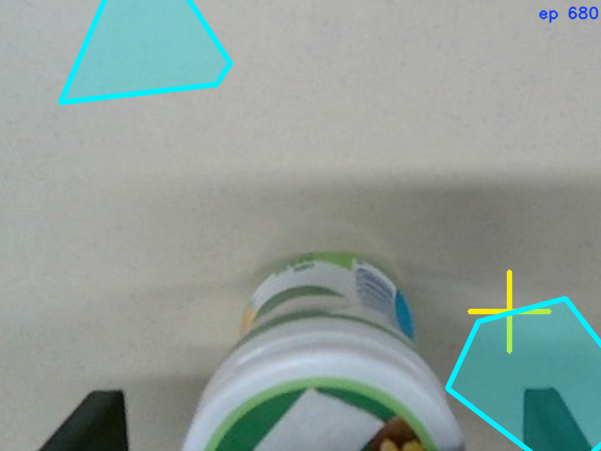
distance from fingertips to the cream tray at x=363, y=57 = 9.5cm
